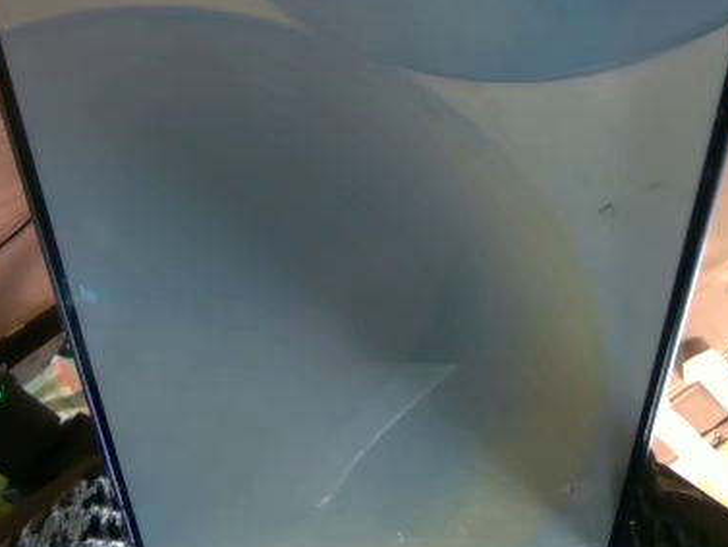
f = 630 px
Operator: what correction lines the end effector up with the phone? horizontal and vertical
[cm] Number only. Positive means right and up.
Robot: (0.0, 5.7)
